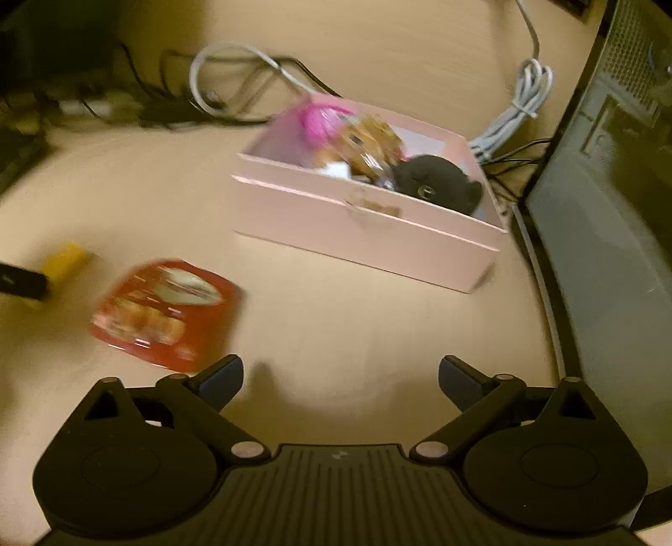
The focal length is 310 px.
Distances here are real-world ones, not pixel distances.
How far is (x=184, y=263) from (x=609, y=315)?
11.72 inches

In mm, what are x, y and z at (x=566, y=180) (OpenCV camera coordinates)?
(226, -113, 247)

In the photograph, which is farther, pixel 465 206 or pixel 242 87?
pixel 242 87

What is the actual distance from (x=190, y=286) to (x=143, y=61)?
461mm

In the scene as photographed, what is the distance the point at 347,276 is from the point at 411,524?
0.20m

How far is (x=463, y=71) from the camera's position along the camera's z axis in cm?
30.1

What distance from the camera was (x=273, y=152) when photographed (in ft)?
0.79

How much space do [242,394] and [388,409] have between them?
0.279ft

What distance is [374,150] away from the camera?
22.8 centimetres

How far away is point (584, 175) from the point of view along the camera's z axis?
0.722ft

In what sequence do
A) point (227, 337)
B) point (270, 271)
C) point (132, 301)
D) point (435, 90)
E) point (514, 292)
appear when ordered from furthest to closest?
point (435, 90) → point (514, 292) → point (270, 271) → point (227, 337) → point (132, 301)

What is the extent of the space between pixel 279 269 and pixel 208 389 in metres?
0.14

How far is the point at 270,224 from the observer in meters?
0.23

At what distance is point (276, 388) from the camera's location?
0.557ft

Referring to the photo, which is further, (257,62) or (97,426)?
(257,62)

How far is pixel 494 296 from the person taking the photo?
259 millimetres

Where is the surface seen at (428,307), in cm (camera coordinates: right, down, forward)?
(6.4, 1.2, 23.4)

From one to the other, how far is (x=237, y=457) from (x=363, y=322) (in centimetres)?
16.1

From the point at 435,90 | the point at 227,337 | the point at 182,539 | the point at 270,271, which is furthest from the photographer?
the point at 435,90

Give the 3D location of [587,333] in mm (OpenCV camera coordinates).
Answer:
(183, 32, 183)

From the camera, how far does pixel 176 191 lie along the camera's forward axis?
0.26 meters

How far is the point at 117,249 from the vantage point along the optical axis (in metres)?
0.20

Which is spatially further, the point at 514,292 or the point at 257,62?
the point at 257,62
